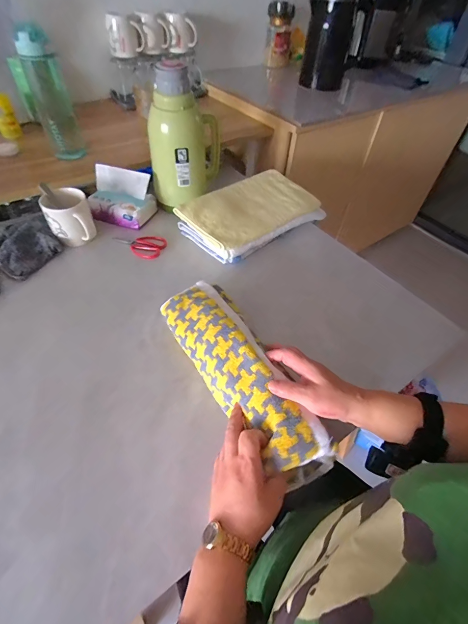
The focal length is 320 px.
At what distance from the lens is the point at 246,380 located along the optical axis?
1.356ft

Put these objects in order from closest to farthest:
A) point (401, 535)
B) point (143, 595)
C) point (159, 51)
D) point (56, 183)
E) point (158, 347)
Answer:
point (401, 535)
point (143, 595)
point (158, 347)
point (56, 183)
point (159, 51)

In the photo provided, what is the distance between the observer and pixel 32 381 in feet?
1.62

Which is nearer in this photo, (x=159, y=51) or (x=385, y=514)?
(x=385, y=514)

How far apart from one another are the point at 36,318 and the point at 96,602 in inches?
16.67

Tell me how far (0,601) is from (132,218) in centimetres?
63.8

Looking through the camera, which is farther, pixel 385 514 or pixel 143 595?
pixel 143 595

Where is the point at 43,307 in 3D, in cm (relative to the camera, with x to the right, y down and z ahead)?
(-34.6, -0.8, 57.5)

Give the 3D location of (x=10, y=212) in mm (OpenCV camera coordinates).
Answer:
(-651, -289, 921)

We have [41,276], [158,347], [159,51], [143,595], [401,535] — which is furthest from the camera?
[159,51]

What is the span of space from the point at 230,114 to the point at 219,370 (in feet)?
3.18

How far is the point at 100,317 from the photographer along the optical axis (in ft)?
1.89

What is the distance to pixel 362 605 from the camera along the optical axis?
0.592 feet

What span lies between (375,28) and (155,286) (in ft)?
3.90

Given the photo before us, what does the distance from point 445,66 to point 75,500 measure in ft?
7.57

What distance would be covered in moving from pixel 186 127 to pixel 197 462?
0.63 metres

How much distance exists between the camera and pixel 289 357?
410 mm

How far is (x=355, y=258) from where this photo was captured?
0.72 meters

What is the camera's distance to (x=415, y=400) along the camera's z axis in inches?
14.74

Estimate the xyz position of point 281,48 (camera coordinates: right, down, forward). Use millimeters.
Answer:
(177, -981, 1175)

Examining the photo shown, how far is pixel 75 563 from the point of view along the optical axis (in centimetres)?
35.9

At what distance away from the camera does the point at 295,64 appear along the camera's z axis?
1231 millimetres

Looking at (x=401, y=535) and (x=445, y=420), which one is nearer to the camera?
(x=401, y=535)
